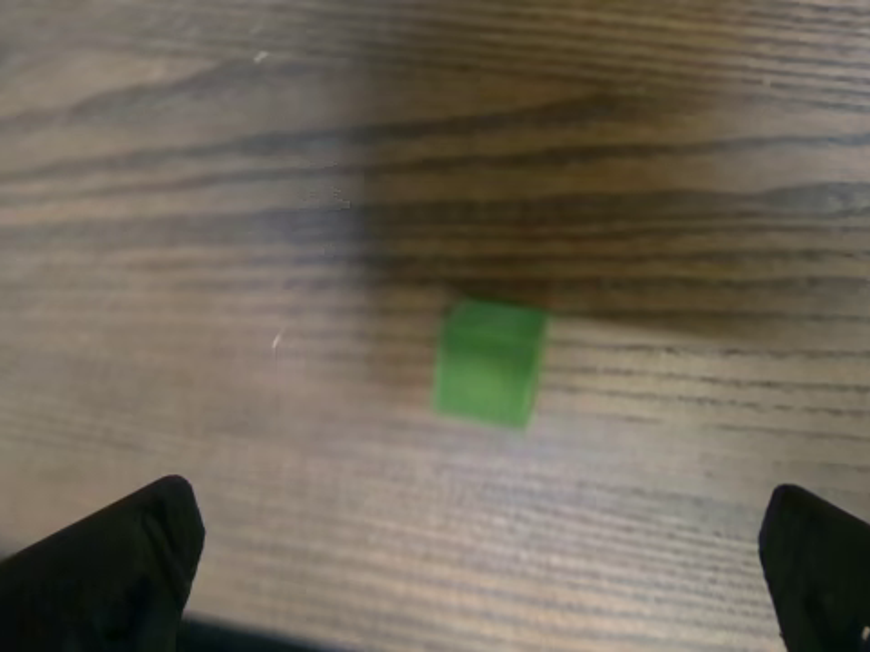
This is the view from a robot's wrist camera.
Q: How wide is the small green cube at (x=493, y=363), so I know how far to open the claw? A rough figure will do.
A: 26 mm
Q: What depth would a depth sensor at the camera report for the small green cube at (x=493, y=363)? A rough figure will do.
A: 150 mm
